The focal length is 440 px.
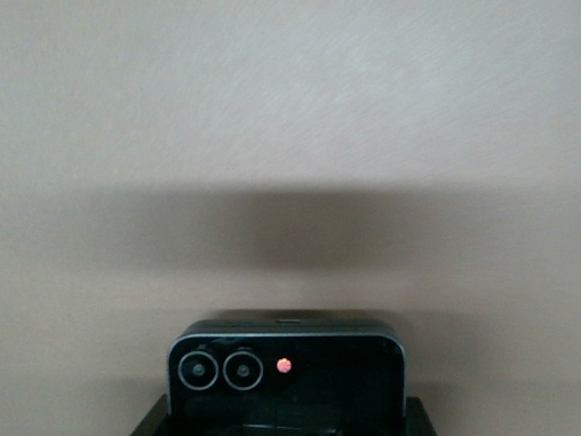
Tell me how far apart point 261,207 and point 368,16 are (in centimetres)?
7.1

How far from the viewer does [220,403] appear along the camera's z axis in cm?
13.5

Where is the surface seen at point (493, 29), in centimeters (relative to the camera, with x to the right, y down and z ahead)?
(6.4, -6.0, 14.0)

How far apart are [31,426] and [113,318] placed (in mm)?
60

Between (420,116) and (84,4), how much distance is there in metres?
0.115

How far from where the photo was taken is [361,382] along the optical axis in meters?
0.133

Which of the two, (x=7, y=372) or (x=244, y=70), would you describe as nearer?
(x=244, y=70)

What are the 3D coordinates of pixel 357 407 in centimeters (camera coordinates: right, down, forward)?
(2.1, 5.9, 13.3)

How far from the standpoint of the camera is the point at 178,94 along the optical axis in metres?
0.152

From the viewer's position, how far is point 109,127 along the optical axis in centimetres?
15.6

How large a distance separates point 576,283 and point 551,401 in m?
0.046

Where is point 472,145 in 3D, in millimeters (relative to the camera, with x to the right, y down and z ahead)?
(61, -24, 146)

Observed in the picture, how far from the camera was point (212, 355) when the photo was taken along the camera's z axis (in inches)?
5.28

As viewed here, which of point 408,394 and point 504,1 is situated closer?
point 504,1

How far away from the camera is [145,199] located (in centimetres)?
15.9

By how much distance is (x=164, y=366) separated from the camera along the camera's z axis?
0.168 metres

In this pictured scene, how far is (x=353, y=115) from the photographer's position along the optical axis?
148 millimetres

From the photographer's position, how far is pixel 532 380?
155mm

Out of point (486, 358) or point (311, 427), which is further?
point (486, 358)
